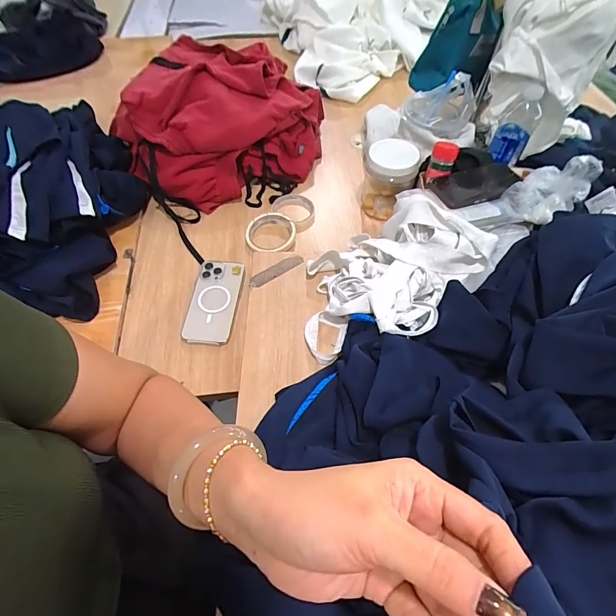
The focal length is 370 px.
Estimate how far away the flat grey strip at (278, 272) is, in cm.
62.8
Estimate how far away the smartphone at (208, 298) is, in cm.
62.9
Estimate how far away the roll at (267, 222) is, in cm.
71.5
